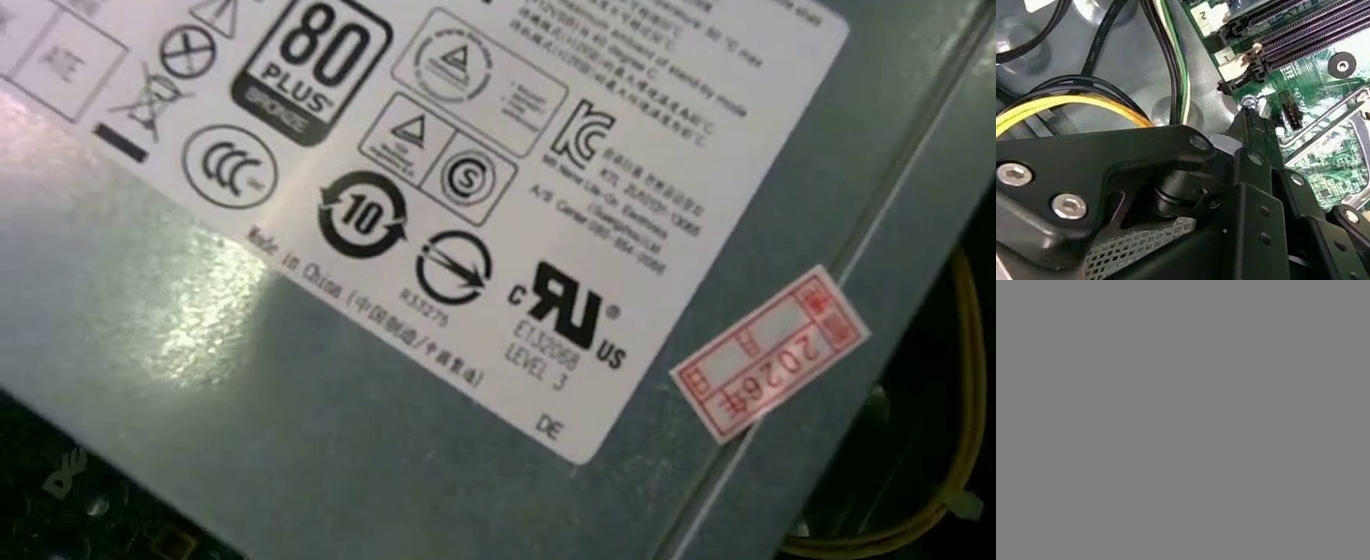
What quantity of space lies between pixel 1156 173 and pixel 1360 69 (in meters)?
0.107

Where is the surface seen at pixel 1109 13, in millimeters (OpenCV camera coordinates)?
(-31, -55, 171)

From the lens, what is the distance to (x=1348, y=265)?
8.3 cm

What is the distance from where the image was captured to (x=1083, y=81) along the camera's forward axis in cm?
13.5

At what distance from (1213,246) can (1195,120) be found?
0.387 feet

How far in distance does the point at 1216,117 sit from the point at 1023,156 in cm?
12.4

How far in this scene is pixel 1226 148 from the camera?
13.0 centimetres

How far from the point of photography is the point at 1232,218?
0.287 ft

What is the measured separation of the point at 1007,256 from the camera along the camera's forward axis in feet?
0.235

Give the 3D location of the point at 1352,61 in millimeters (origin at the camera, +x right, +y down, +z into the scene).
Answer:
(72, -34, 158)

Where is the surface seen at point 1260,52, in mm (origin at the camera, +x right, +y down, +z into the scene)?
(32, -36, 156)

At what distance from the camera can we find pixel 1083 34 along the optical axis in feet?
0.601

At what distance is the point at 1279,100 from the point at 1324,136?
2.8cm

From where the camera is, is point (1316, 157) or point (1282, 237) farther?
point (1316, 157)

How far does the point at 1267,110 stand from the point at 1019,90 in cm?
12.6

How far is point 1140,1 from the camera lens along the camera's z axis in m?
0.157

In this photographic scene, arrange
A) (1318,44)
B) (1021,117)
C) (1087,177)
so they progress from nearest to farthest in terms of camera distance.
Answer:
(1087,177), (1021,117), (1318,44)

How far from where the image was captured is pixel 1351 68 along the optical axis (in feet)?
0.522

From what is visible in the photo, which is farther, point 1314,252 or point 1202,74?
point 1202,74

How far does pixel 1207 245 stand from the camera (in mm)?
82

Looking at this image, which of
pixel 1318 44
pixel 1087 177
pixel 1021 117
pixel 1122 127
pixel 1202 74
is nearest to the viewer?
pixel 1087 177

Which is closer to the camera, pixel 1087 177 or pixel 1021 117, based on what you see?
pixel 1087 177

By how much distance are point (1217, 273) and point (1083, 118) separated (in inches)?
5.90
